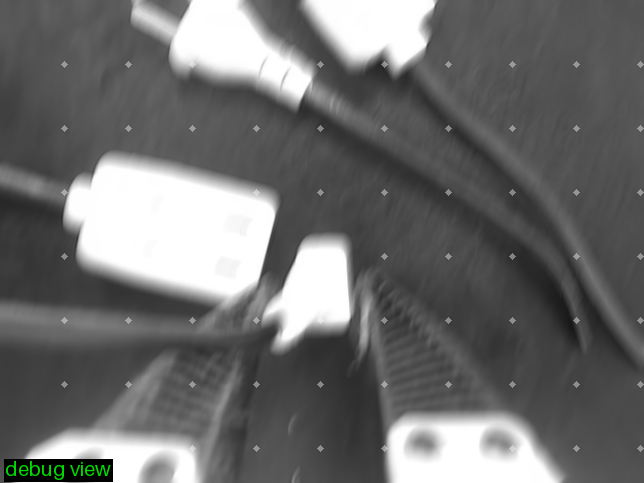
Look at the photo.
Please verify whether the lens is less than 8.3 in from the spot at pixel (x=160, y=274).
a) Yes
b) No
a
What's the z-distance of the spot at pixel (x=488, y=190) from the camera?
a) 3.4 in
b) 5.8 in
b
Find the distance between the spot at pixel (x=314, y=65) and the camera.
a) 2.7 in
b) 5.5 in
b
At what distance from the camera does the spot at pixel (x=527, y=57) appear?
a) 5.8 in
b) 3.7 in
a
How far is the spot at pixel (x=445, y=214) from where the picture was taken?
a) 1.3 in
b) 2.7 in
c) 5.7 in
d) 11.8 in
c
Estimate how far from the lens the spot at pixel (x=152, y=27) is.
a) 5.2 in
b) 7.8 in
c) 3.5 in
a
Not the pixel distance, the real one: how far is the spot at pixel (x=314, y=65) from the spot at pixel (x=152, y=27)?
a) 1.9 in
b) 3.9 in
a
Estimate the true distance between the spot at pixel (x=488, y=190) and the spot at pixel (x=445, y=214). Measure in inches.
0.6 in
